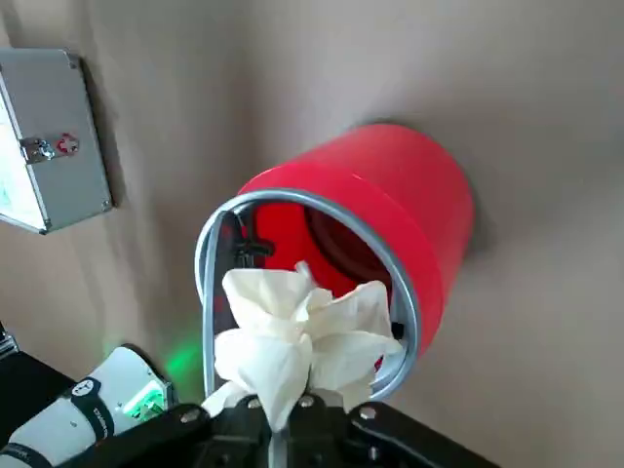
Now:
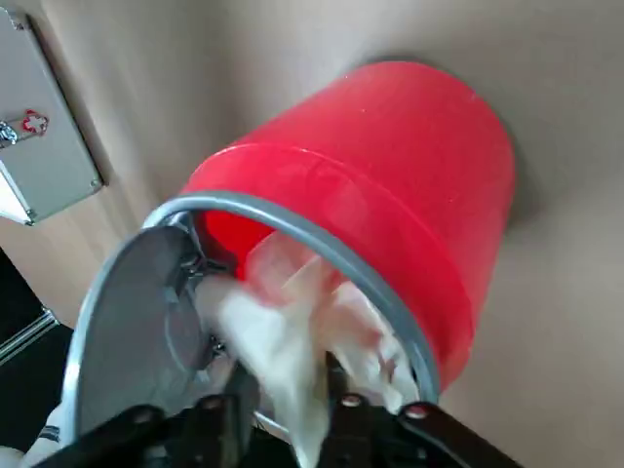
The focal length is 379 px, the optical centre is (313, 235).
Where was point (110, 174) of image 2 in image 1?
[122, 198]
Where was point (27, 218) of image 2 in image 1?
[43, 227]
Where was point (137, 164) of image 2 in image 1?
[153, 190]
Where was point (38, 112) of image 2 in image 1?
[72, 136]
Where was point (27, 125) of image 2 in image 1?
[61, 145]
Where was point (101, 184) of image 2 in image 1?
[112, 206]
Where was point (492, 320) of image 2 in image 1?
[455, 341]
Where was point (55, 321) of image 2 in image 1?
[14, 347]
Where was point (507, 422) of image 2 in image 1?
[466, 444]
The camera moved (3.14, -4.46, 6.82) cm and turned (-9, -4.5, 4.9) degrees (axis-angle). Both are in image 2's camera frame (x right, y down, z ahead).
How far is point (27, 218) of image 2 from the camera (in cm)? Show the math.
Match in image 1: (43, 227)
Lens distortion: small
Without the rotation = (43, 227) rotated by (9, 4.5, -4.9) degrees = (81, 190)
Disparity in x = 81 - 27 = 54 px
Pixels from centre = 81 - 313 = -232 px
Depth = (focal length · move right - pixels from centre · move ahead) / disparity = (379 · 3.14 - (-232) · 6.82) / 54 = (1190.06 - (-1582.24)) / 54 = 2772.3 / 54 = 51.3 cm
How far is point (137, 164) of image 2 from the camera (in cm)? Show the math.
Match in image 1: (153, 190)
Lens distortion: small
Without the rotation = (153, 190) rotated by (9, 4.5, -4.9) degrees = (177, 143)
Disparity in x = 177 - 137 = 40 px
Pixels from centre = 177 - 313 = -136 px
Depth = (focal length · move right - pixels from centre · move ahead) / disparity = (379 · 3.14 - (-136) · 6.82) / 40 = (1190.06 - (-927.52)) / 40 = 2117.58 / 40 = 52.9 cm
